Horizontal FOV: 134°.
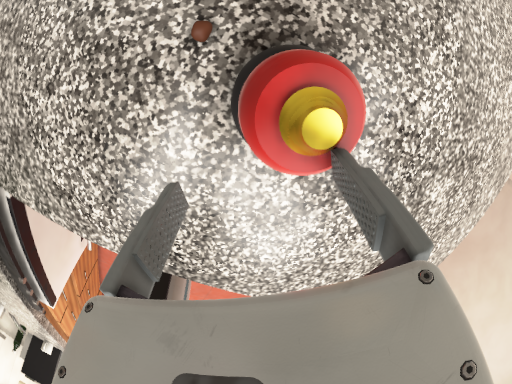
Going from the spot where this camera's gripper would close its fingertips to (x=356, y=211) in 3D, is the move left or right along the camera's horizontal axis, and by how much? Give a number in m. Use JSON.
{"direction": "right", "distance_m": 0.052}

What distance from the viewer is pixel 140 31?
0.130 meters

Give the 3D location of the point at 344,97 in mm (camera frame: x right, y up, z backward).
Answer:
(55, 58, -119)

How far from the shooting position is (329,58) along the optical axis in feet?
0.365

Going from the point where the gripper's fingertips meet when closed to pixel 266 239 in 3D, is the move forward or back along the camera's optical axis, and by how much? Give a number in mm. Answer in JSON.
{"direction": "forward", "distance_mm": 118}

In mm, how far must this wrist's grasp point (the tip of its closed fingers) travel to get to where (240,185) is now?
76

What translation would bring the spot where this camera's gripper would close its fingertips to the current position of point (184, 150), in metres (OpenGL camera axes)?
(-0.066, 0.030, -0.049)

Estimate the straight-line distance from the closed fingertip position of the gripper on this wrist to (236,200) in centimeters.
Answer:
8.8

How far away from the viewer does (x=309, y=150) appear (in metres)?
0.128

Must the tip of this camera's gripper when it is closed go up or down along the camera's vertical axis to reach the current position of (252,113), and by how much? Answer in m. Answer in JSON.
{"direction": "up", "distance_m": 0.038}

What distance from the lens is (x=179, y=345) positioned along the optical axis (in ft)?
0.123

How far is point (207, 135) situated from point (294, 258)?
0.200 m

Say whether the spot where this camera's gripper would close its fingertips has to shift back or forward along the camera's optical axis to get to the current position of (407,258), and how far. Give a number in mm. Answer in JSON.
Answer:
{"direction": "back", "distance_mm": 88}

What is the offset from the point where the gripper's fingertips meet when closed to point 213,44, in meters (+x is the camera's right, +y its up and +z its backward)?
(-0.033, 0.110, 0.000)

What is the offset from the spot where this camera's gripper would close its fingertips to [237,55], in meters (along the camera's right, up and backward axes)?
(-0.014, 0.102, -0.007)

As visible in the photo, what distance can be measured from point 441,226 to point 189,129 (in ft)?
1.415

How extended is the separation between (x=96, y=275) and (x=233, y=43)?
7.035 ft

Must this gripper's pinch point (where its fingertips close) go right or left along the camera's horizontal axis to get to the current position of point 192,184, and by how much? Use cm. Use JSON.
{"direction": "left", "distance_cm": 6.4}

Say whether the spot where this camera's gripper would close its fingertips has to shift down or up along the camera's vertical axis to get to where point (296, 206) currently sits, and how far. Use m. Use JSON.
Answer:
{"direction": "down", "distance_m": 0.025}

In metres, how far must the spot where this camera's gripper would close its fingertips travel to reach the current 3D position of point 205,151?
0.075
